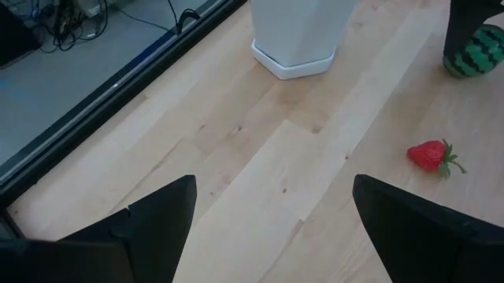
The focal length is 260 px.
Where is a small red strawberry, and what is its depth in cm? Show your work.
Position in the image: (429, 154)
Opposite edges: (432, 141), (438, 171)
Size in pixels = √((438 - 432)² + (171 - 141)²) = 31 px
Physical size ≈ 3.3 cm
Depth = focal length · physical size / size in pixels = 260 · 3.3 / 31 = 27.7 cm
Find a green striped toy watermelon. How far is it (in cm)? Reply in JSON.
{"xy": [480, 56], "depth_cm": 30.7}
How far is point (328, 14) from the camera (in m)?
0.279
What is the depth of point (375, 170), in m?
0.295
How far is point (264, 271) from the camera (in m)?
0.255
